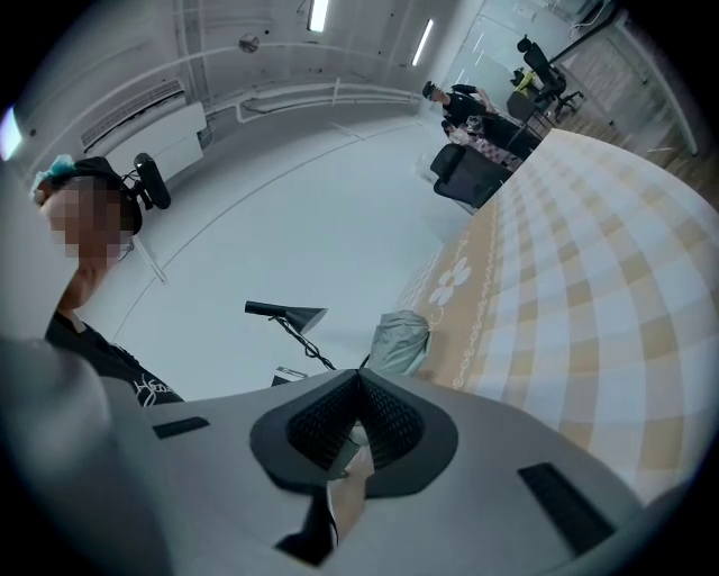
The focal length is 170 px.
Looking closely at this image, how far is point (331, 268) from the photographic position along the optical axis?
3.494ft

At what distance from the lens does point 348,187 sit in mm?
1410

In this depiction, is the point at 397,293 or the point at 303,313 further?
the point at 397,293

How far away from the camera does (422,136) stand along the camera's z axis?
2.58m

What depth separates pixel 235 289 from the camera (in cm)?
87.5

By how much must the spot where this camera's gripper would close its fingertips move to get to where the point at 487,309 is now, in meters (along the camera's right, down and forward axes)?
(0.233, -0.011, 0.150)

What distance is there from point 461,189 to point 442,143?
9.643 ft

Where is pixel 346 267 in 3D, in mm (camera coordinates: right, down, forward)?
(-79, -121, 1091)

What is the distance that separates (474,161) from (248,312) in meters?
1.71

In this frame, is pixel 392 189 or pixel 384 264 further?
pixel 392 189

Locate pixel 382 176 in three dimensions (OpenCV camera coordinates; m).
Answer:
(0.250, -1.160, 1.605)

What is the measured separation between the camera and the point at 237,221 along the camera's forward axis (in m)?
1.04

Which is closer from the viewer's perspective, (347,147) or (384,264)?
(384,264)

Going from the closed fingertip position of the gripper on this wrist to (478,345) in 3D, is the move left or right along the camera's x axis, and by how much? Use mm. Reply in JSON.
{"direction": "right", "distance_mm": 194}

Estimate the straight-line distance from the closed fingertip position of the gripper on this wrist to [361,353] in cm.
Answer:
85.6

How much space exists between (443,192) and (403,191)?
540mm

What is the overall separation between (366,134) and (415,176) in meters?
1.10

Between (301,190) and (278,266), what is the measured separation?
0.73 meters

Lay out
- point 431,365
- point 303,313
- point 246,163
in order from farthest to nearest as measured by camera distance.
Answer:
1. point 246,163
2. point 303,313
3. point 431,365

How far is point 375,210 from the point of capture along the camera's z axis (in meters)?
1.36

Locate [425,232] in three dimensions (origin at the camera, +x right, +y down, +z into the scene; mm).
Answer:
(582, -470, 1398)

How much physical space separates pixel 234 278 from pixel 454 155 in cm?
175.9

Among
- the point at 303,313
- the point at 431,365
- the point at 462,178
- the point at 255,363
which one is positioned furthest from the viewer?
the point at 462,178

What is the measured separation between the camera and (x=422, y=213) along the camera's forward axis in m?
1.50

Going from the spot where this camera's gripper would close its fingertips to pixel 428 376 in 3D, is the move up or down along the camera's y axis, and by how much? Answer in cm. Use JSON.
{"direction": "down", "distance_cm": 11.9}

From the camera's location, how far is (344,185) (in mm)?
1411

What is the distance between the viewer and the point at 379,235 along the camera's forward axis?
49.46 inches
